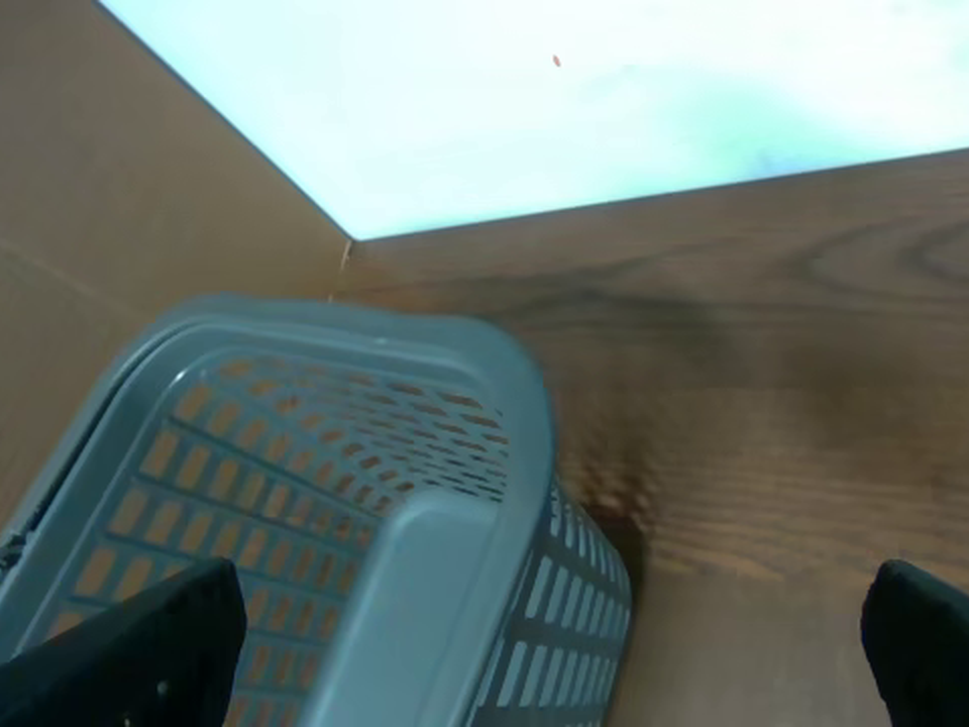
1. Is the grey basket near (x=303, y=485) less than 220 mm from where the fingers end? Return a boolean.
False
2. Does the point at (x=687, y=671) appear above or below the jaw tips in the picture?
Below
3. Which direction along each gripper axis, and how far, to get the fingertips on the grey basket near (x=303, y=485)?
180 mm to the left, 221 mm down, 323 mm forward
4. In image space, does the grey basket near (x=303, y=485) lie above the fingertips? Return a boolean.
True
